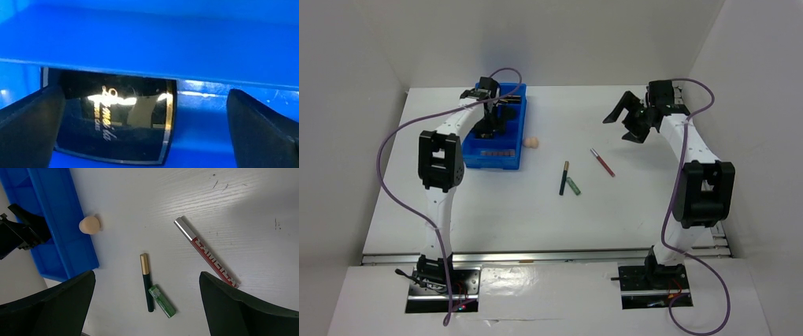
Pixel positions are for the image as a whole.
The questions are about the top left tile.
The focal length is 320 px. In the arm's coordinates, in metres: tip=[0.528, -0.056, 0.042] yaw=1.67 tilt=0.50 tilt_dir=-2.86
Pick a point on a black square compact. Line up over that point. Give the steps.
Black square compact: pixel (111, 118)
Going straight down, the gripper lands at: (144, 89)
Gap right in the picture ~ -0.017 m
Gap up in the picture ~ -0.018 m
Picture right, in the arm's axes = (cos(yaw), sin(yaw)) = (cos(1.67), sin(1.67)) = (-0.099, 0.995)
Picture up, in the arm's axes = (-sin(yaw), cos(yaw)) = (-0.995, -0.099)
Move = gap right * picture right + gap up * picture up = -0.017 * (-0.099, 0.995) + (-0.018) * (-0.995, -0.099) = (0.020, -0.015) m
Target = tip + move = (0.528, -0.056) + (0.020, -0.015) = (0.548, -0.071) m
Distance to move = sqrt(0.020**2 + (-0.015)**2) = 0.025 m
Lined up already (within 0.02 m)? 0.025 >= 0.02, so no
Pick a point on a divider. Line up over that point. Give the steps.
Divider: pixel (180, 43)
Going straight down, the gripper lands at: (144, 89)
Gap right in the picture ~ 0.017 m
Gap up in the picture ~ 0.028 m
Picture right, in the arm's axes = (cos(yaw), sin(yaw)) = (cos(1.67), sin(1.67)) = (-0.099, 0.995)
Picture up, in the arm's axes = (-sin(yaw), cos(yaw)) = (-0.995, -0.099)
Move = gap right * picture right + gap up * picture up = 0.017 * (-0.099, 0.995) + 0.028 * (-0.995, -0.099) = (-0.030, 0.014) m
Target = tip + move = (0.528, -0.056) + (-0.030, 0.014) = (0.498, -0.042) m
Distance to move = sqrt((-0.030)**2 + 0.014**2) = 0.033 m
Lined up already (within 0.02 m)? 0.033 >= 0.02, so no
